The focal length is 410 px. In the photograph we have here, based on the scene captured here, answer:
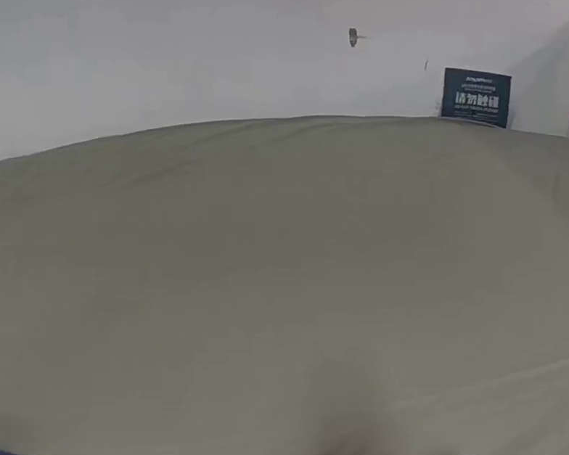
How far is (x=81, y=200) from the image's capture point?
624 millimetres

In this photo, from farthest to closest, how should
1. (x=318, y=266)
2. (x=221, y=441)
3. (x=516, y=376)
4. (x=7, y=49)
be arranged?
(x=7, y=49), (x=318, y=266), (x=516, y=376), (x=221, y=441)

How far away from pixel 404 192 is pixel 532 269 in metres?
0.209

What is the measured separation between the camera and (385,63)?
3.063 ft

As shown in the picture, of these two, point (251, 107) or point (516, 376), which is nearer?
point (516, 376)

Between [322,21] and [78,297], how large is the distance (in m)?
0.792

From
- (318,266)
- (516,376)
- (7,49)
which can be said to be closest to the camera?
(516,376)

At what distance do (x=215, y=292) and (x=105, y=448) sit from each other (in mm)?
178

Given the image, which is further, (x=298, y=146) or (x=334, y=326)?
(x=298, y=146)

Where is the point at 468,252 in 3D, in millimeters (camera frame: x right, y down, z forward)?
(199, 20, 422)

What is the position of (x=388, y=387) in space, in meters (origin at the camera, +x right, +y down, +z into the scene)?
(0.077, 0.115, 0.279)

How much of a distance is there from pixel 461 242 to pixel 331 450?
29.6cm

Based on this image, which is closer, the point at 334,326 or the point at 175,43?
the point at 334,326

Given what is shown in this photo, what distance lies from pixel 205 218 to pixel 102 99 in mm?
668

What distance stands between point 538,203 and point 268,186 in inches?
15.19

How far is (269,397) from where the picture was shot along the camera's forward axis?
0.911 feet

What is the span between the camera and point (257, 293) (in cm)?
38.0

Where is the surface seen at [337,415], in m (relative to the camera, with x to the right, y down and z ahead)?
(0.037, 0.128, 0.261)

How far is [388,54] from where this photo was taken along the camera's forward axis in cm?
92.0

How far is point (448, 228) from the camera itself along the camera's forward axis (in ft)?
1.534

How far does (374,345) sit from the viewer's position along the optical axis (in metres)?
0.316

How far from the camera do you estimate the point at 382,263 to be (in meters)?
0.411

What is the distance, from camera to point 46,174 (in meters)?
0.794
